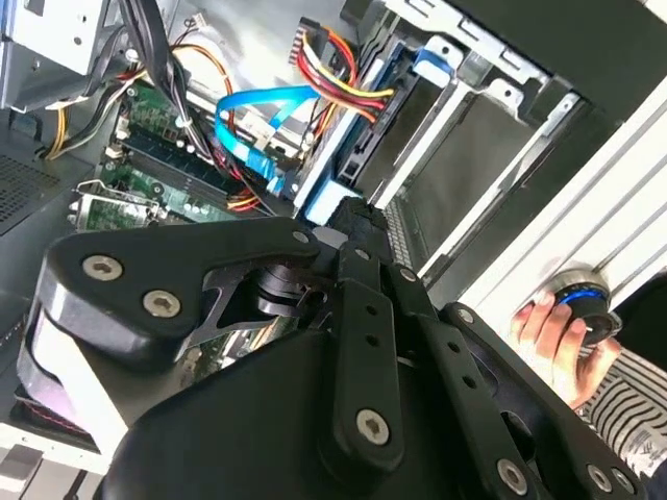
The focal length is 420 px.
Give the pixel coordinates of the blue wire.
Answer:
[258,97]

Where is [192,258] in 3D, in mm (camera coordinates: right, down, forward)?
(-29, 2, 85)

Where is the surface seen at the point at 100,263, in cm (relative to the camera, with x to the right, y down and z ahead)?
(-4.0, 0.3, 7.2)

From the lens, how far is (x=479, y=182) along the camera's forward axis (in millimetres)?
263

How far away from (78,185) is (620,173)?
48.0 cm

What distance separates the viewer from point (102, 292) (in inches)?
2.62

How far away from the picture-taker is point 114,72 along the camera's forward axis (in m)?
0.284

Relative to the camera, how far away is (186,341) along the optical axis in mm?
70

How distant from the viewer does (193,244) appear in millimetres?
89

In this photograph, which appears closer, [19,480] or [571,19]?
[571,19]

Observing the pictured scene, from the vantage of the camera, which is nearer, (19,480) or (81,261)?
(81,261)

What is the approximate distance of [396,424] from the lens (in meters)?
0.065

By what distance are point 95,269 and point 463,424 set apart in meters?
0.069

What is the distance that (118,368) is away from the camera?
0.217 feet

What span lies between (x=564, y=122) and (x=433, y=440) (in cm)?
16.6

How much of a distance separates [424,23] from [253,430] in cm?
16.5

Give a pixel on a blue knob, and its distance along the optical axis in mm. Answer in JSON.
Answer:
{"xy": [578, 297], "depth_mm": 416}

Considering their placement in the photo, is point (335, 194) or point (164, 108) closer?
point (335, 194)

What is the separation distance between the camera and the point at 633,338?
691 millimetres
